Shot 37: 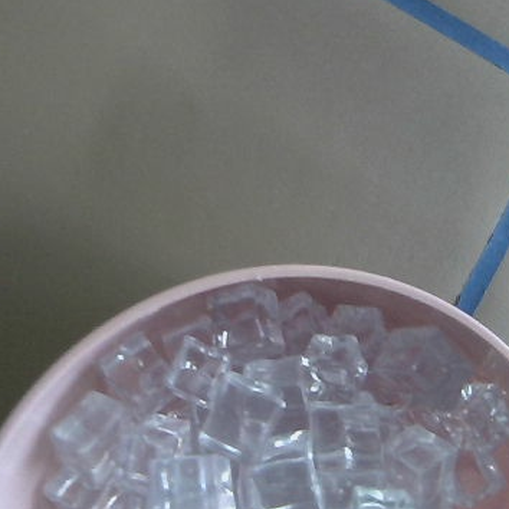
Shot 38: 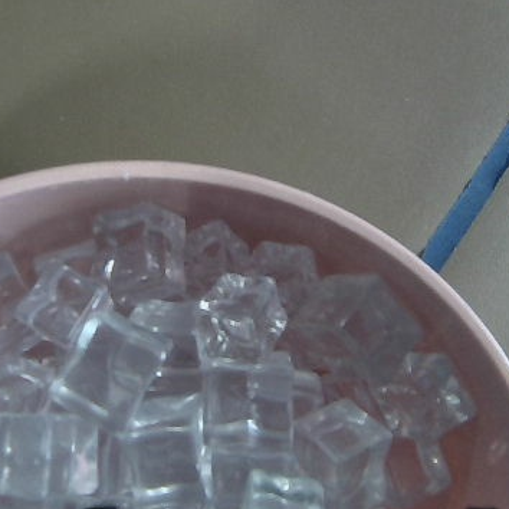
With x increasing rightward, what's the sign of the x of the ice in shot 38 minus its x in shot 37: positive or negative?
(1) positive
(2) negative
2
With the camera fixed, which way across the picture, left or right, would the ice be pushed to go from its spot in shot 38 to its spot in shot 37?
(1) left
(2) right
2
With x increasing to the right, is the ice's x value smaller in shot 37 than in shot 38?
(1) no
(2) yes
1
